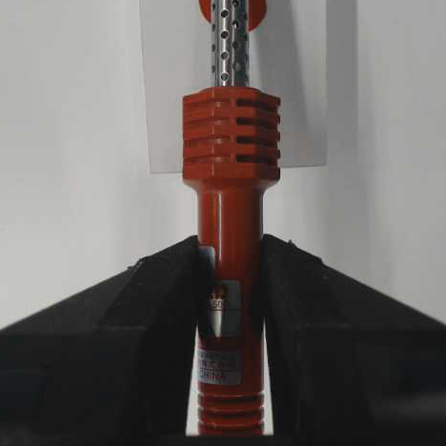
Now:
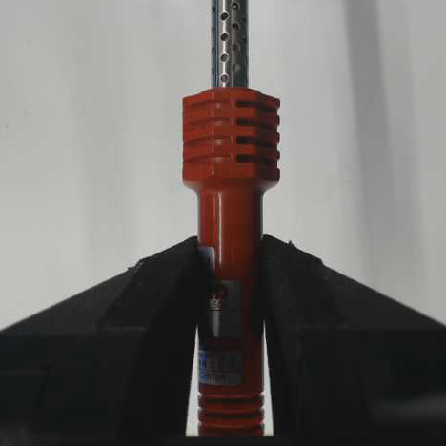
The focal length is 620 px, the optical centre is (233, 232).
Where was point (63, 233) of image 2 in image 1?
hidden
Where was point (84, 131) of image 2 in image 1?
hidden
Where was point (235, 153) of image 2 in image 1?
moved
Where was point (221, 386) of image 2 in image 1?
moved
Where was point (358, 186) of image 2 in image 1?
hidden
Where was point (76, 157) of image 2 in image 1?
hidden
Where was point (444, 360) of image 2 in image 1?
on the gripper
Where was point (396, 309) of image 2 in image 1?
on the gripper
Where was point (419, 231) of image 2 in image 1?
hidden
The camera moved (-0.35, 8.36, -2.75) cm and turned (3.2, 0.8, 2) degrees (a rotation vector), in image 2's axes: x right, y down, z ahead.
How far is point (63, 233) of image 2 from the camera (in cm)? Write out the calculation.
Same point in image 1: hidden, so can't triangulate
Depth by eye ≈ 24.2 cm
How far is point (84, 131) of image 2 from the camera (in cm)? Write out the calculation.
Same point in image 1: hidden, so can't triangulate
Depth by eye ≈ 23.8 cm
